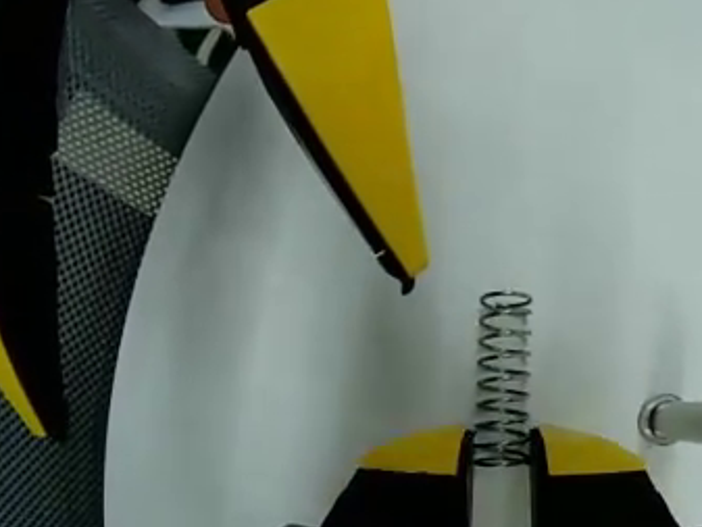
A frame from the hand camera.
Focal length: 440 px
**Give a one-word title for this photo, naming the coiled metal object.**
Spring

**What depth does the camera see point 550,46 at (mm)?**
159 mm

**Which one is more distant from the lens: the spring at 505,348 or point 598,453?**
the spring at 505,348

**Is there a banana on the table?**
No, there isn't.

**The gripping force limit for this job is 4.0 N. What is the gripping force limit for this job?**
The gripping force limit is 4.0 N.

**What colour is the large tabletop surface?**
White

